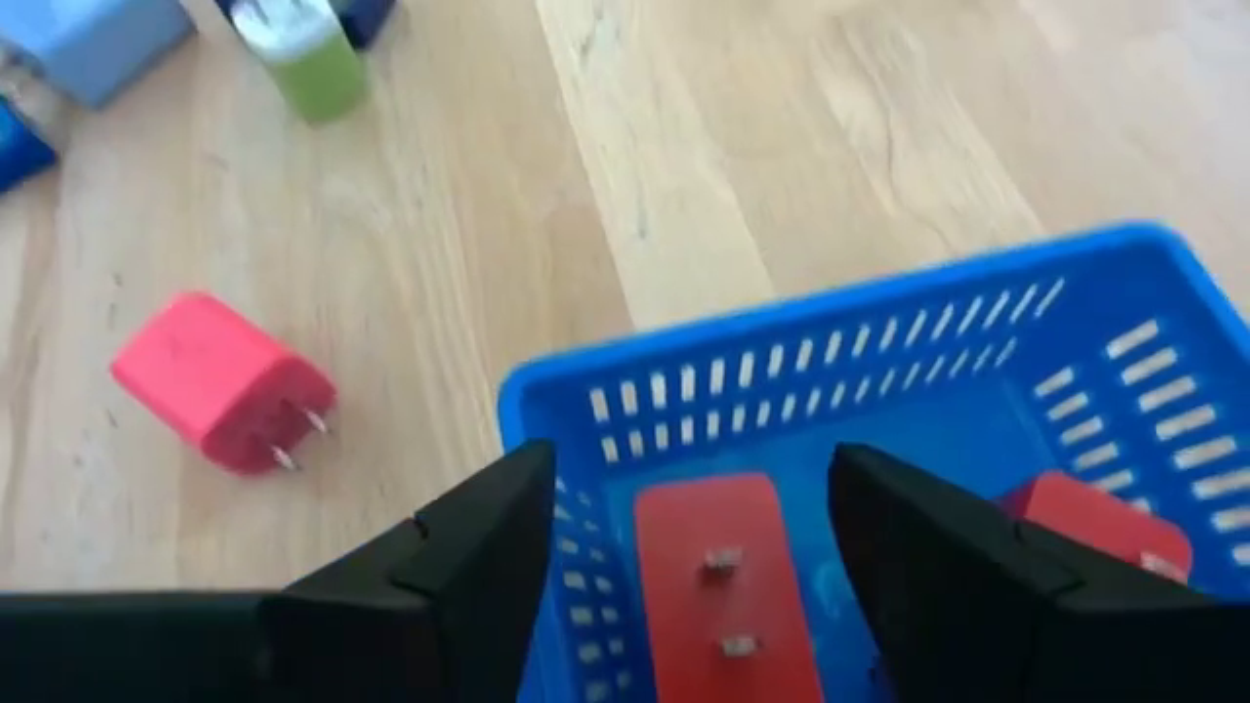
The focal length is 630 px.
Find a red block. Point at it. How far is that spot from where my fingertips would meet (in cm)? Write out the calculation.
Where the fingertips would meet: at (689, 462), depth ≈ 10.9 cm
Red block: at (706, 516), depth ≈ 11.6 cm
Ahead = object depth − fingertip depth = 11.6 − 10.9 = 0.7 cm
Right of the fingertips ≈ 0.4 cm
Down from the fingertips ≈ 1.1 cm
Total distance = √(ahead² + right² + down²) = √(0.7² + 0.4² + 1.1²) = 1.4 cm
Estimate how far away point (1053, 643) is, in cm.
5.6
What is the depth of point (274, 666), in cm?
3.7
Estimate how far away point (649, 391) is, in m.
0.142
